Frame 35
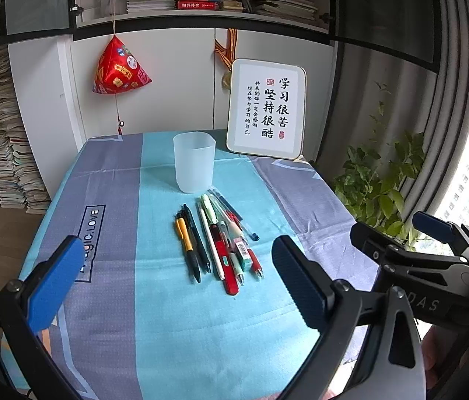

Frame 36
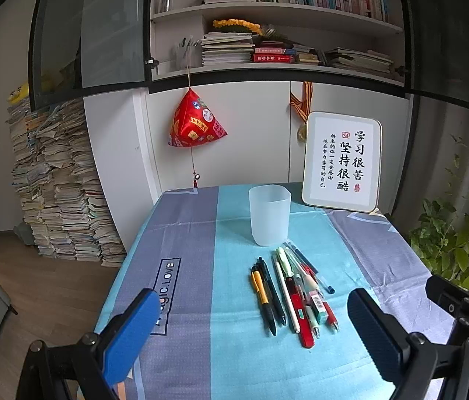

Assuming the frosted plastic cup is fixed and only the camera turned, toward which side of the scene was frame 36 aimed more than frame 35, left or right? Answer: left
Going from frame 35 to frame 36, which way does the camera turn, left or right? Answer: left
